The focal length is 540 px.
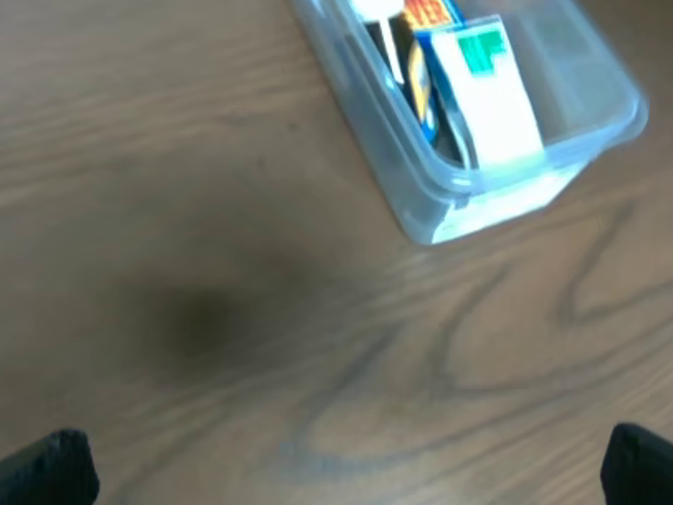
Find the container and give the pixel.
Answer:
[581, 123]

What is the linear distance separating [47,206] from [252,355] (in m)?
0.170

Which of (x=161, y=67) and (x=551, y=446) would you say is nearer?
(x=551, y=446)

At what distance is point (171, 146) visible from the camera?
0.377 m

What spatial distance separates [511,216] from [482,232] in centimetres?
2.3

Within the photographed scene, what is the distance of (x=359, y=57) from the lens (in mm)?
318

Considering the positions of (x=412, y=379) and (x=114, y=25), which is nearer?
(x=412, y=379)

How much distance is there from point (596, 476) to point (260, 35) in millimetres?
383

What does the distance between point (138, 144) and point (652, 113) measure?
38.7 cm

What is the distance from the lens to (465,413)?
0.313 metres

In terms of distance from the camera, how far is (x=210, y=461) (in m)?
0.294

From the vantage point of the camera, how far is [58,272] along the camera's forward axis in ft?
1.095

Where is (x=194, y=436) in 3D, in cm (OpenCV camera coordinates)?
(-8.0, 10.3, 29.9)

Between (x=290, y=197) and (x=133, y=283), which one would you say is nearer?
(x=133, y=283)

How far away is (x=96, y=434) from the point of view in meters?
0.296

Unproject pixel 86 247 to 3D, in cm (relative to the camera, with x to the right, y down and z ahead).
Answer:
(-15.9, -0.3, 34.2)

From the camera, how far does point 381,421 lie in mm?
308

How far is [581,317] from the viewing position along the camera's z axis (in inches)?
13.47
